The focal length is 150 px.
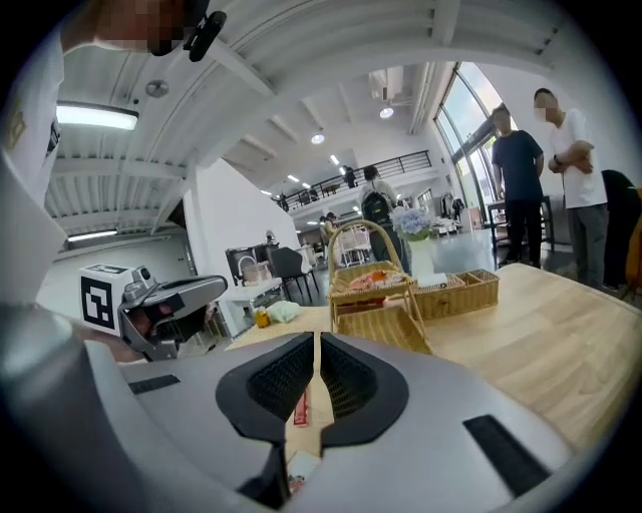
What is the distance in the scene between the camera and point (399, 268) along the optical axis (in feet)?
0.97

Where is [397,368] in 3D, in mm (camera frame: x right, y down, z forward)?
(36, 50, 55)

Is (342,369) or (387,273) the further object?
(387,273)

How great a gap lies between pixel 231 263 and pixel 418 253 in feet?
7.75

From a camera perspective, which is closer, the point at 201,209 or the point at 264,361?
the point at 264,361

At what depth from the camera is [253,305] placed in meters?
1.27

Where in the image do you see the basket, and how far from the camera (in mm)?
(376, 291), 246 mm

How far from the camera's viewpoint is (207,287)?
0.17 meters

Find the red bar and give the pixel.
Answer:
(298, 409)

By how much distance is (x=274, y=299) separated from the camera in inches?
61.32

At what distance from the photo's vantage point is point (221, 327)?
1.88 metres

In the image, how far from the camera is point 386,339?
0.37 m

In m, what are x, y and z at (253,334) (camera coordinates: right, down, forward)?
(-0.289, 0.340, 0.609)

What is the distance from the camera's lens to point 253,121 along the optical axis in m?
1.30

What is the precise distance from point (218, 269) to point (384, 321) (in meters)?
2.17

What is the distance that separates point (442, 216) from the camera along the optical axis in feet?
13.85

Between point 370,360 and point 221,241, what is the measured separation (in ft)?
8.35

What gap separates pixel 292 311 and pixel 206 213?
2046 millimetres

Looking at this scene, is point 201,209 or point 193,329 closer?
point 193,329
